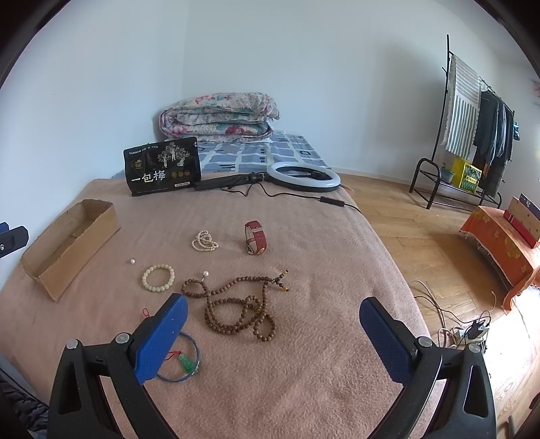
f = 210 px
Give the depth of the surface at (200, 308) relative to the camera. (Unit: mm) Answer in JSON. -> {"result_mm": 266}
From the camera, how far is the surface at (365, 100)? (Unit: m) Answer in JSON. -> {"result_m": 1.366}
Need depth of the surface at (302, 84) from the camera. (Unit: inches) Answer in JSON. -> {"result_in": 52.0}
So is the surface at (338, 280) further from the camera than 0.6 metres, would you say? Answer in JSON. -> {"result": false}
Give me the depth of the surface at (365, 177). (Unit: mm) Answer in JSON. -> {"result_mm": 1793}
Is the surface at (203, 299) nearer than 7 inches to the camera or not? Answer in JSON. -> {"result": false}
